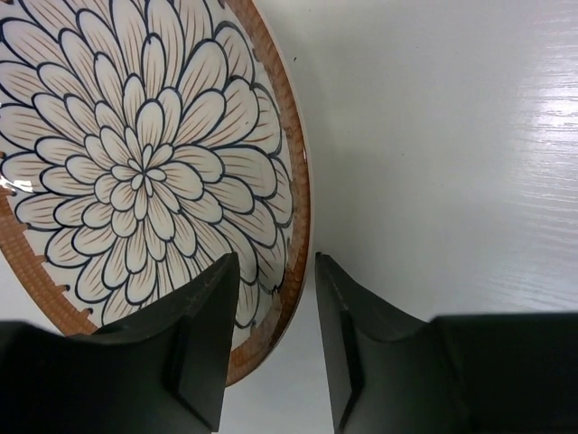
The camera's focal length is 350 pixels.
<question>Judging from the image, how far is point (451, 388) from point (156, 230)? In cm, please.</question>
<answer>Around 15.4 cm.</answer>
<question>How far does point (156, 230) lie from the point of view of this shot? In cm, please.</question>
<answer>16.5 cm or so.</answer>
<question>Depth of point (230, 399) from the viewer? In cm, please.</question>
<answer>That's 19.2 cm.</answer>
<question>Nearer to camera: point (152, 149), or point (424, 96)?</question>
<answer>Looks like point (424, 96).</answer>
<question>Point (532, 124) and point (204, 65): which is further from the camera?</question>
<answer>Looks like point (204, 65).</answer>
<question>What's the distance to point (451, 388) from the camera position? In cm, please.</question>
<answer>Maybe 3.2 cm.</answer>
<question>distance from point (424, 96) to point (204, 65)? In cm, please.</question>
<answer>About 8.1 cm, straight-line.</answer>
